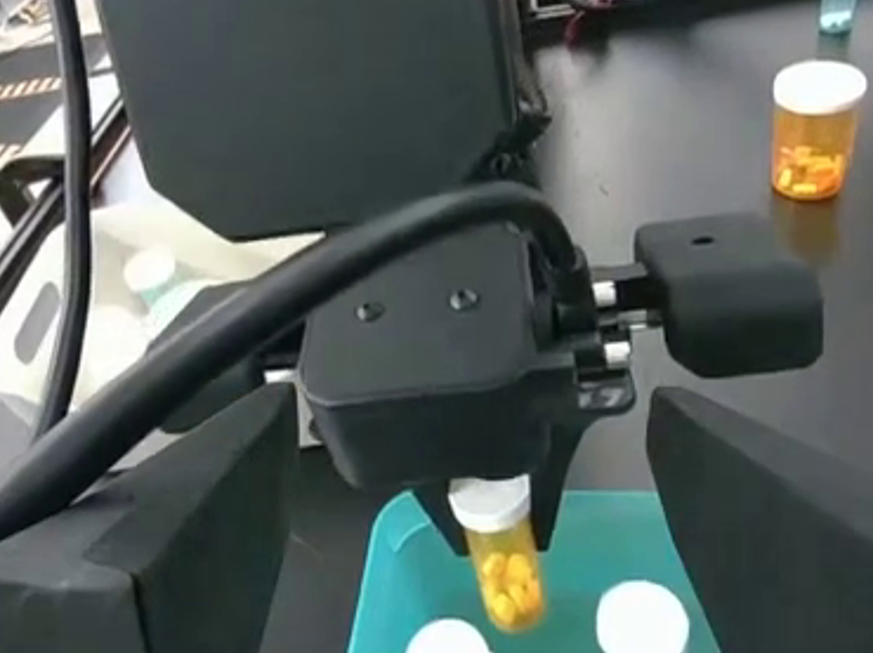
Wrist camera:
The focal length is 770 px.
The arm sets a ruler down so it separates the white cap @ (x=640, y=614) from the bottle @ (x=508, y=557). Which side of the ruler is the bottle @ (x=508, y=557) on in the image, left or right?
Left.
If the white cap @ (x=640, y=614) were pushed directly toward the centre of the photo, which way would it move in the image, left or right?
Left.
